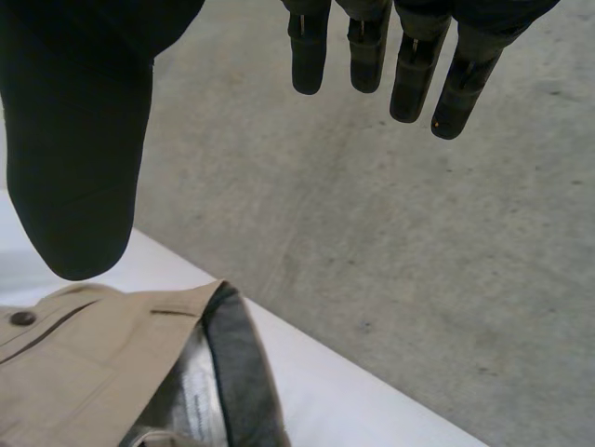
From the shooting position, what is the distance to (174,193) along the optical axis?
831mm

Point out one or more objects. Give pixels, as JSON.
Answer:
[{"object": "pale label", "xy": [191, 396]}]

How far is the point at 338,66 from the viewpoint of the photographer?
0.701m

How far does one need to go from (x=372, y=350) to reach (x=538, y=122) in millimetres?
477

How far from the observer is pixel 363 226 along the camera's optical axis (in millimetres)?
681

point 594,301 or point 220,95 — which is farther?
point 220,95

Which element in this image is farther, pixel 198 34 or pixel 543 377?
pixel 198 34

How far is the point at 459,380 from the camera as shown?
62.1 cm

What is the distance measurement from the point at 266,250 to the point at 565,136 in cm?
55.1

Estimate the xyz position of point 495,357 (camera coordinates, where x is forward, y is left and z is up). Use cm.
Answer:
(60.2, -33.4, -22.6)

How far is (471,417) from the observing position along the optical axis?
613 mm

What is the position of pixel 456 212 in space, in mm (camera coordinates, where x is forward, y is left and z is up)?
(626, -277, 13)

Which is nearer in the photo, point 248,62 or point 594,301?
point 594,301

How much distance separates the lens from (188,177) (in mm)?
818

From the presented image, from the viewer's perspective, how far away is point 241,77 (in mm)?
775

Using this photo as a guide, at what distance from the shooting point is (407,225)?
0.654 m

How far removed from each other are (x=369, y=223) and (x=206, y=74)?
484 millimetres

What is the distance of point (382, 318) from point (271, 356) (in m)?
0.215
